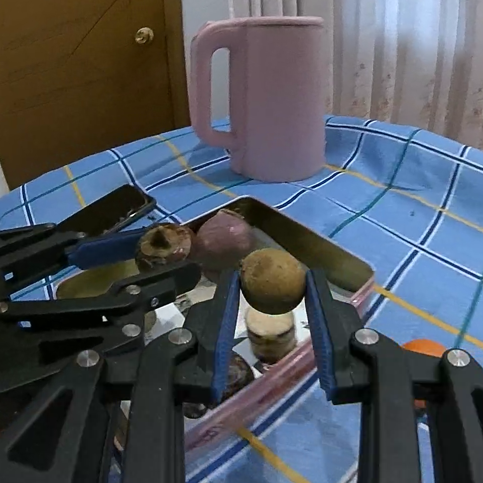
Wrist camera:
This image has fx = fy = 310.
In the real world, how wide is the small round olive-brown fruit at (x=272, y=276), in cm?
around 2.4 cm
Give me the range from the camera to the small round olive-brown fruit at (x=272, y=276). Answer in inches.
around 4.3 in
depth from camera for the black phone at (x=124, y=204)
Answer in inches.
around 13.9 in
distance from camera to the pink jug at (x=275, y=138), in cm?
around 38.8 cm
